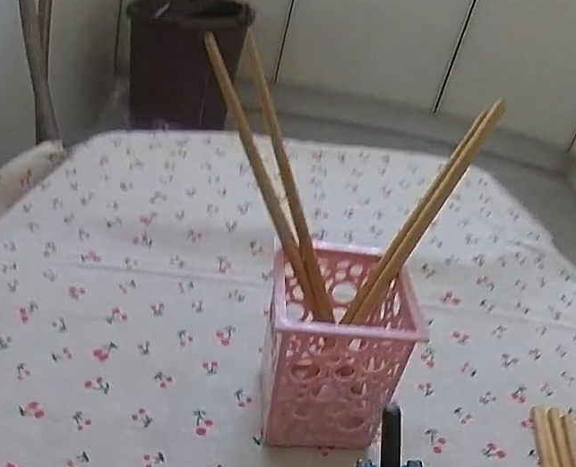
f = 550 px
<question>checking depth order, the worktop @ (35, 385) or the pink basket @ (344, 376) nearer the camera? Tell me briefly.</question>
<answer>Closer: the pink basket</answer>
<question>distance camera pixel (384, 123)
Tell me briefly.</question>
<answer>About 1391 mm from the camera.</answer>
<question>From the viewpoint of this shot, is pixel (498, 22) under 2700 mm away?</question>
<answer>Yep</answer>
